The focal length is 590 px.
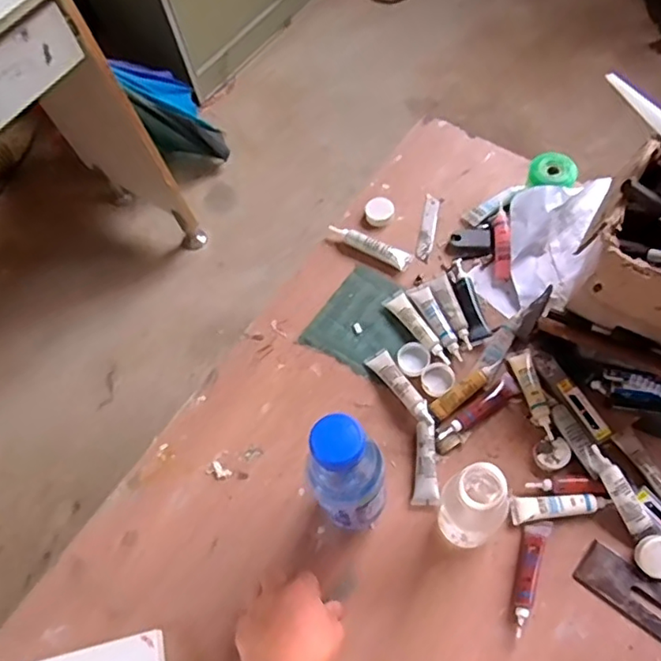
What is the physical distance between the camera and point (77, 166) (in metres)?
1.734

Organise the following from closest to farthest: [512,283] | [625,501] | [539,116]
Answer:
[625,501] < [512,283] < [539,116]

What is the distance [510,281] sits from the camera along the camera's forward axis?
2.186 feet

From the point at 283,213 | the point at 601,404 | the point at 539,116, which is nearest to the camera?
the point at 601,404

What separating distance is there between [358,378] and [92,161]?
4.048 feet

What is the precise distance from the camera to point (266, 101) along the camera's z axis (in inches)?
75.29

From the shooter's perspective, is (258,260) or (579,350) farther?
(258,260)

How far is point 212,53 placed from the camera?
178.5 cm

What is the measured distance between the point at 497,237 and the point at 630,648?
18.01 inches

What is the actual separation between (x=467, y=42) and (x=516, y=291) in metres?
1.653

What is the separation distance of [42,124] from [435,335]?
150.6 centimetres

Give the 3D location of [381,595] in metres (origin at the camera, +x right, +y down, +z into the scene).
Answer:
(0.047, 0.248, 0.523)

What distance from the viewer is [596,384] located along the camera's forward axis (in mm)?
591

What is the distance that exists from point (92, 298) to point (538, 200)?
50.03 inches

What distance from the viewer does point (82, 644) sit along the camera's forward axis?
0.528 metres

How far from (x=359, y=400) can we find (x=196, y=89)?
145.5 cm

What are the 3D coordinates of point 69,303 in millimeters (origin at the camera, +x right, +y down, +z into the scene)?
(-658, -60, 1608)

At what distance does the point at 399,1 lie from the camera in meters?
2.047

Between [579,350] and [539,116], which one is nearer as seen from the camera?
[579,350]

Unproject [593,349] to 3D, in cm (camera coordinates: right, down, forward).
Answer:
(28.7, 2.1, 61.0)

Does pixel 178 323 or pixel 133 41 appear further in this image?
pixel 133 41

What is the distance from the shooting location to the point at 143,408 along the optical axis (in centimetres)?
145.9

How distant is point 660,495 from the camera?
529mm
